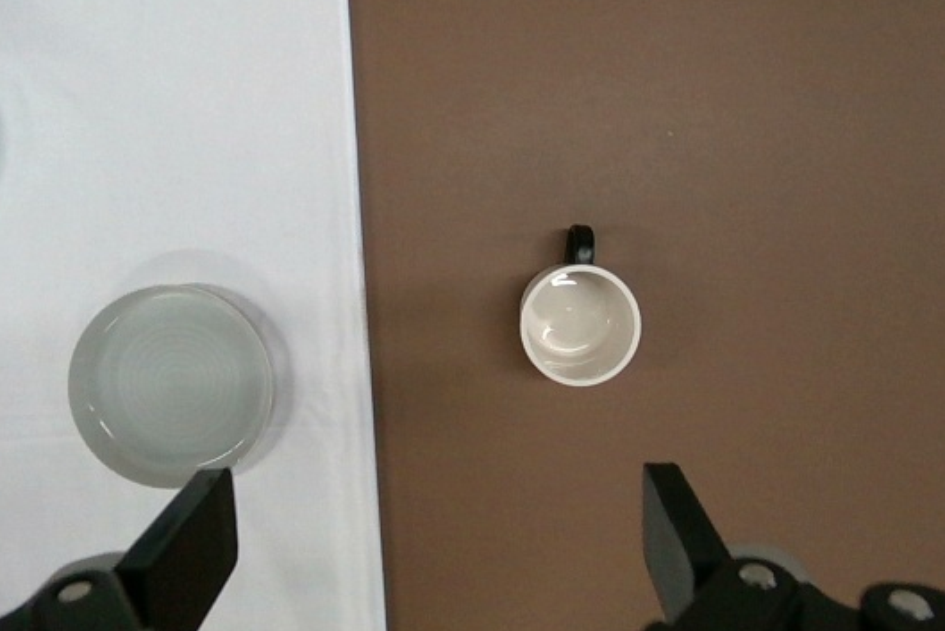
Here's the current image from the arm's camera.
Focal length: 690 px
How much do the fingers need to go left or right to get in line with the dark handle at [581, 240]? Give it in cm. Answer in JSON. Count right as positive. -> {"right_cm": 9.7}
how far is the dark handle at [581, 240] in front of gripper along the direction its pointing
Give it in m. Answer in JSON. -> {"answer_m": 0.431}
